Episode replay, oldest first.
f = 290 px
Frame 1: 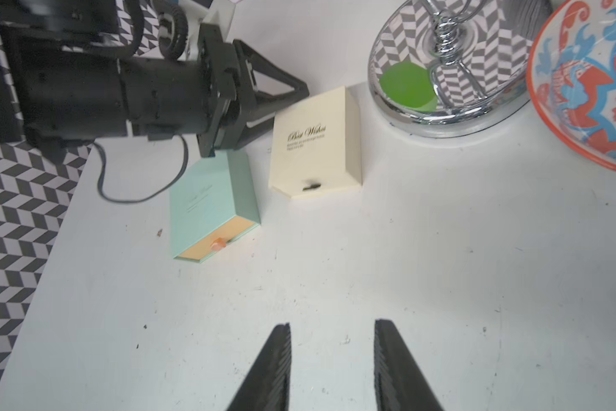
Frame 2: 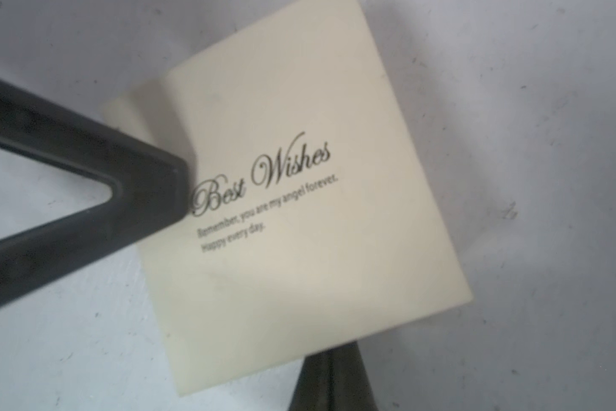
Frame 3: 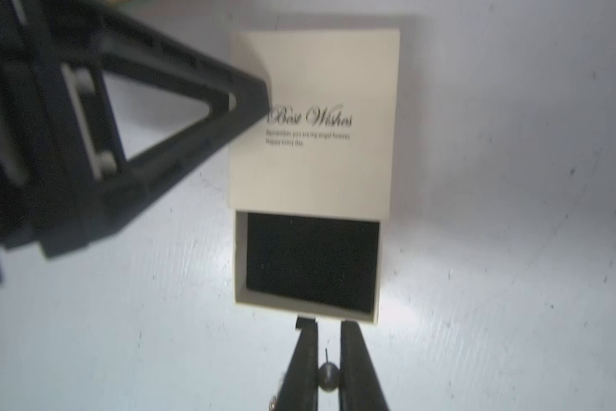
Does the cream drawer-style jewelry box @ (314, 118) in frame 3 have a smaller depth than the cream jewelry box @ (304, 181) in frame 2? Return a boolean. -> False
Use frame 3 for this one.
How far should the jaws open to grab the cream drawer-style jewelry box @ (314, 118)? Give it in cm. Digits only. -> 8
